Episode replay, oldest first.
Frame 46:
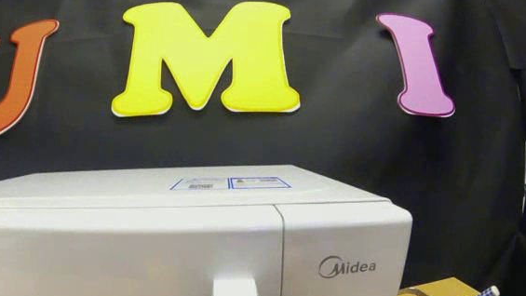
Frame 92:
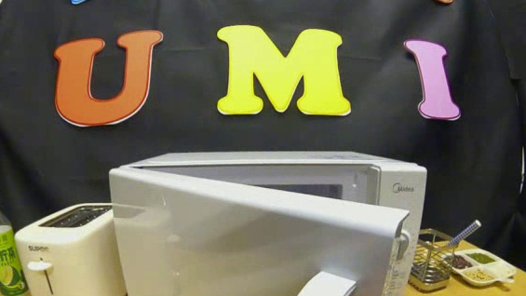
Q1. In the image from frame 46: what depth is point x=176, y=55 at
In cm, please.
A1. 54.4

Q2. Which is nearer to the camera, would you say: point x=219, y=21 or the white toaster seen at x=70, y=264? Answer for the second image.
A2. white toaster seen at x=70, y=264

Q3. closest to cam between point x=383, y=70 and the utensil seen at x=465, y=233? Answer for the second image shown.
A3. utensil seen at x=465, y=233

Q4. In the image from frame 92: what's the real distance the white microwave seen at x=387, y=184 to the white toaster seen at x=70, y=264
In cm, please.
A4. 42.5

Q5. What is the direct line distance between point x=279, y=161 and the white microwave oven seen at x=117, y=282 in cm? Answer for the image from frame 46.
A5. 44.8

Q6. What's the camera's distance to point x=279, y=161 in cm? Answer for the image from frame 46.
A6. 55.0

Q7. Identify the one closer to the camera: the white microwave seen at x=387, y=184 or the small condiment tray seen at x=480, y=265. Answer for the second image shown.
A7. white microwave

